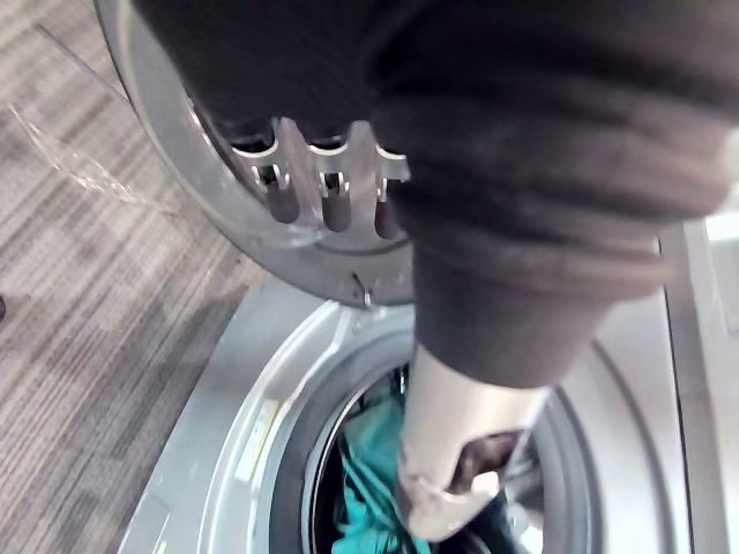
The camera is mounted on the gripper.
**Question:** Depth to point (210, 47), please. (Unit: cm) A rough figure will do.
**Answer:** Around 7 centimeters

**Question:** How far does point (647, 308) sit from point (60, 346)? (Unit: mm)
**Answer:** Around 642 millimeters

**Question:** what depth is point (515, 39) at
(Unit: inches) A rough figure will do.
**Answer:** Around 2 inches

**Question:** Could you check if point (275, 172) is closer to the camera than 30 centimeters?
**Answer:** Yes

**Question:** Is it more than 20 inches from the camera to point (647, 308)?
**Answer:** No

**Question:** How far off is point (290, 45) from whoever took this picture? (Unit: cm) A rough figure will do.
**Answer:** Around 7 centimeters

